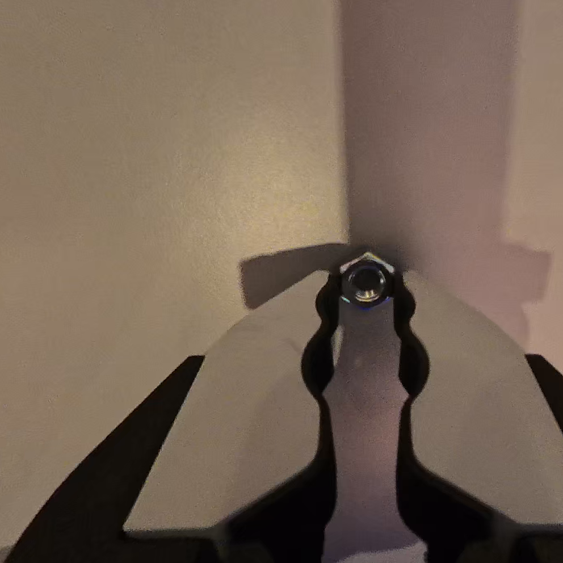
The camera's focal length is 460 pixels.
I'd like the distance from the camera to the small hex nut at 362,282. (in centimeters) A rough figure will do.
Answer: 14 centimeters
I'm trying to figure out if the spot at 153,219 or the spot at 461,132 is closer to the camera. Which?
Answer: The spot at 461,132
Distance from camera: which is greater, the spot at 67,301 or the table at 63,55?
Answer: The spot at 67,301
